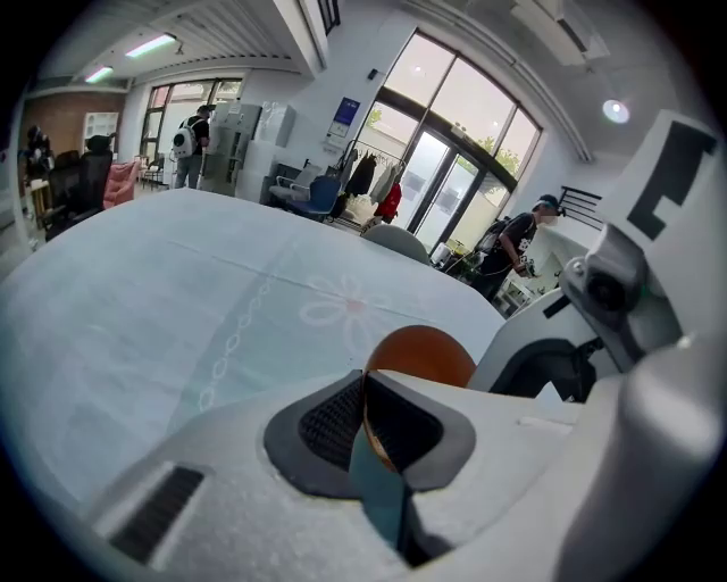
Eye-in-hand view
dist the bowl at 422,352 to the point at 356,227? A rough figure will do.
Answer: Somewhere around 3514 mm.
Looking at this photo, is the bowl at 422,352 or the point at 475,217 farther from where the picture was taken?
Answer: The point at 475,217, I'd say.
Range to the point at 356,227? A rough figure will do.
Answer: It's roughly 3417 mm from the lens.
